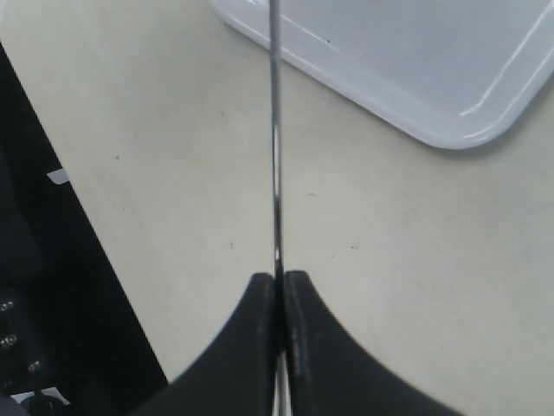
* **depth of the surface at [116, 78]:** 0.31 meters
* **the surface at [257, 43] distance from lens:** 0.26 meters
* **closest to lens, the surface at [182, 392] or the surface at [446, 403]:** the surface at [182, 392]
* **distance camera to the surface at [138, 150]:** 0.31 meters
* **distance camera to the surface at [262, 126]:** 0.27 meters
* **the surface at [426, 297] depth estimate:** 0.24 meters
